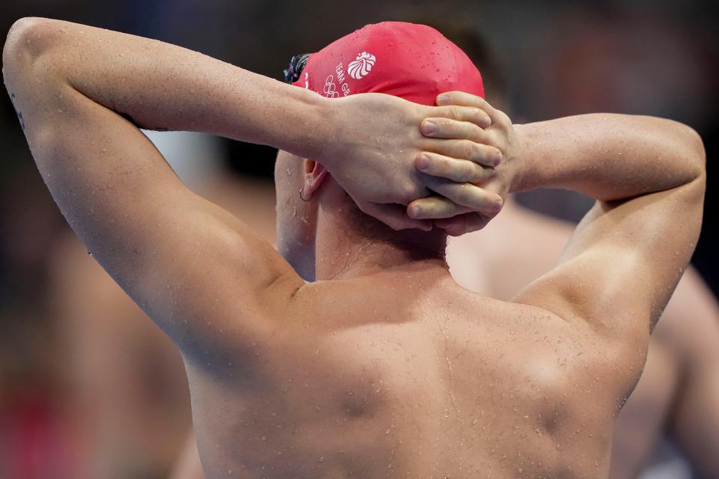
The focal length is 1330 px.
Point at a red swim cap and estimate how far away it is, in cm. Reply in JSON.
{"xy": [392, 65], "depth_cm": 127.7}
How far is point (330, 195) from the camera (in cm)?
131.6
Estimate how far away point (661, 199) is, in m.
1.449
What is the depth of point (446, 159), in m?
1.218
